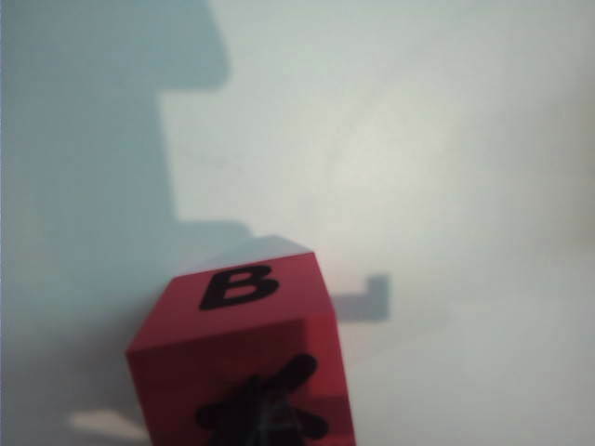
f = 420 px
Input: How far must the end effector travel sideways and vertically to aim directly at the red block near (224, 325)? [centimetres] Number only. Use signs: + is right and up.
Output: (-1.1, 0.5)
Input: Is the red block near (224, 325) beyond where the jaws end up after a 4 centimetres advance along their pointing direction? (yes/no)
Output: No.
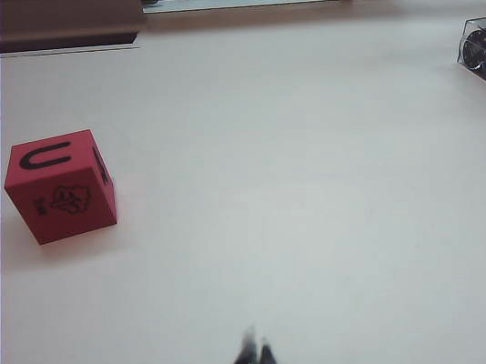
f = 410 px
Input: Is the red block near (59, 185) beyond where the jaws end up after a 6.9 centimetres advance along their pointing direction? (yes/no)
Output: Yes.
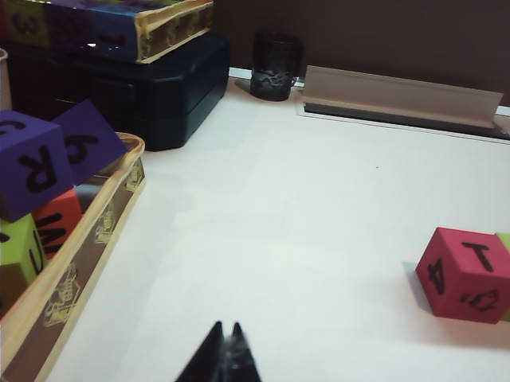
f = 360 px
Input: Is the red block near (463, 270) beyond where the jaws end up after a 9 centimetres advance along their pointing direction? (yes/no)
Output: Yes.
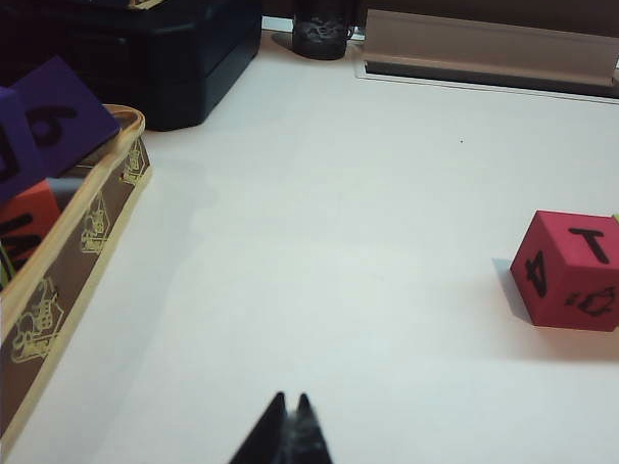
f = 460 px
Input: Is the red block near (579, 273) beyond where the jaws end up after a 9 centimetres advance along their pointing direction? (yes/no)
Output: Yes.
